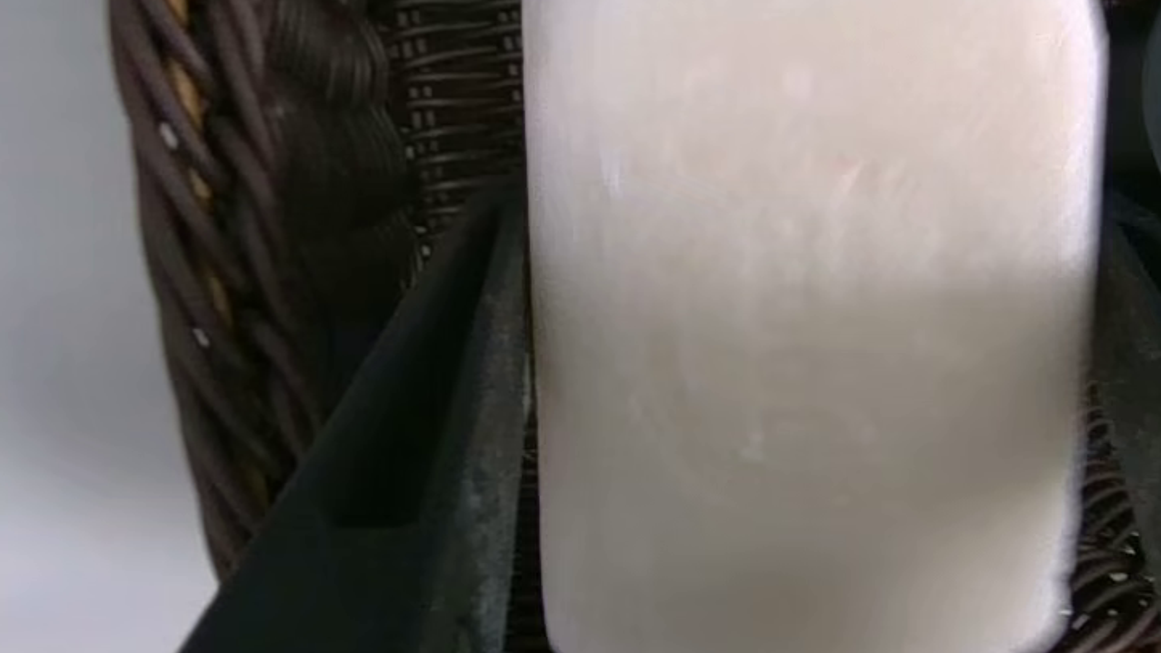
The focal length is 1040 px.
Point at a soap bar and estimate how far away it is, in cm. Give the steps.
Position in the image: (808, 304)
Edges: (532, 296), (1092, 296)
Size in the image = 1092 - 532 = 560 px
True size ≈ 7.9 cm
Distance = focal length × true size / size in the image = 1040 × 7.9 / 560 = 14.7 cm
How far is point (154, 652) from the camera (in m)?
0.206
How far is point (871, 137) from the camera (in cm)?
13.9
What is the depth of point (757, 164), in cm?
13.8
